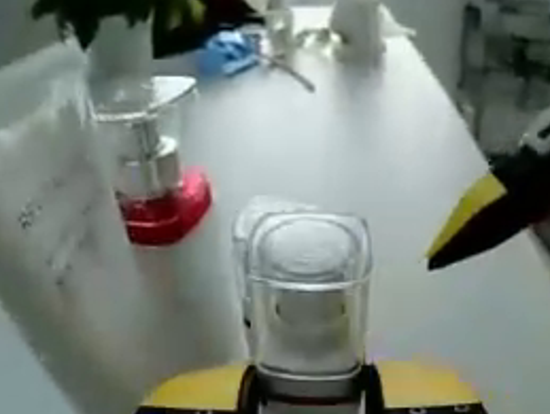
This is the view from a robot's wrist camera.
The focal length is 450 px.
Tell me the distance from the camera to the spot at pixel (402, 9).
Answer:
around 2000mm
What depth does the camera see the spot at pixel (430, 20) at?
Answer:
around 1998mm
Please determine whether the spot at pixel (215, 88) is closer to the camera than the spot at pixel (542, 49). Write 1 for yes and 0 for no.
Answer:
1
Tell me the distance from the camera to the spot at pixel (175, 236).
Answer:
around 149mm
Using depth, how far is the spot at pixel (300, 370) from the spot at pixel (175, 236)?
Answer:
around 65mm
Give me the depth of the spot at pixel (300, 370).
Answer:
around 107mm
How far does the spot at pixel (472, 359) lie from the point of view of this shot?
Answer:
around 232mm
